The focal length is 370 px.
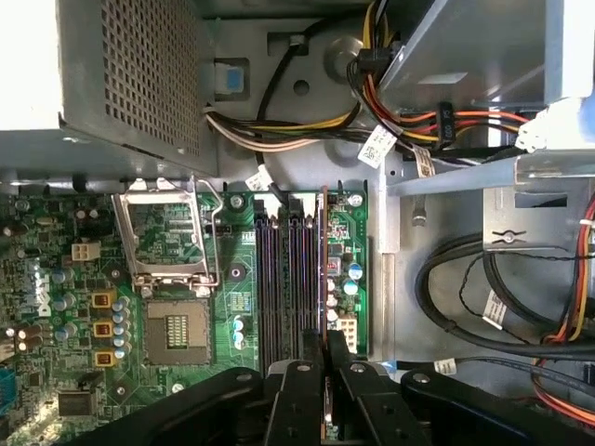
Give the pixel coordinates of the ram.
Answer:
[323, 269]

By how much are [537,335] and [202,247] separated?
22.0 cm

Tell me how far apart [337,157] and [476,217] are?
9.9 cm

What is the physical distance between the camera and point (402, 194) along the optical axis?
194 millimetres

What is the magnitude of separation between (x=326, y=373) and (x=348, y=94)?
0.170 m

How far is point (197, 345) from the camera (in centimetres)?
22.9

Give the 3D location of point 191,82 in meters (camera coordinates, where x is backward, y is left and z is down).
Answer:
(-0.181, 0.053, -0.072)

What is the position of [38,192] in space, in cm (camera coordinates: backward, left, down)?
(-23.1, 16.5, -2.2)

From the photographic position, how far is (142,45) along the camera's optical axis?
0.123 meters

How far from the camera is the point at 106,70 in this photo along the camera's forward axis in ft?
0.325

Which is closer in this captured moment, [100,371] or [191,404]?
[191,404]

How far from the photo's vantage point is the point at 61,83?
0.080m

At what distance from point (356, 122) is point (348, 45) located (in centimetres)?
5.0

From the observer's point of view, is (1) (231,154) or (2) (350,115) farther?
(1) (231,154)

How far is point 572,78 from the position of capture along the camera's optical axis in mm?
72

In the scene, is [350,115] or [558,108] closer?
[558,108]

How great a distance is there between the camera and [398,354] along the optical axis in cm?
24.5

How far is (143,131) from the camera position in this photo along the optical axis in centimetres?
12.4
